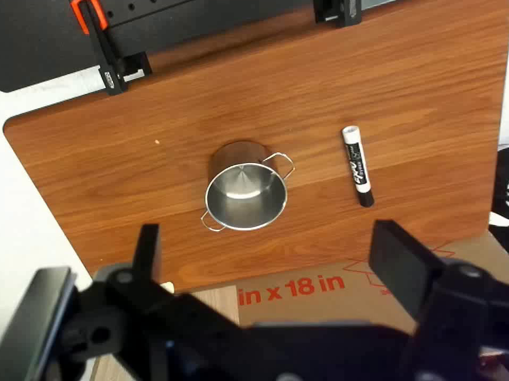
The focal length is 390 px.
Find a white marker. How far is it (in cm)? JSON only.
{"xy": [356, 161], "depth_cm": 49.8}
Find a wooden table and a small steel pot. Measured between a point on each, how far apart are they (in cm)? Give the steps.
Wooden table: pixel (114, 158), depth: about 52.7 cm
Small steel pot: pixel (246, 206), depth: about 53.2 cm
Difference across the image: about 19.0 cm
Depth difference = 53.2 - 52.7 = 0.5 cm
Distance = sqrt(difference across the image^2 + depth difference^2) = sqrt(19.0^2 + 0.5^2) = 19.0 cm
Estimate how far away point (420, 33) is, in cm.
42.8
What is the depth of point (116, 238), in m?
0.601
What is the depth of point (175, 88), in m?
0.473
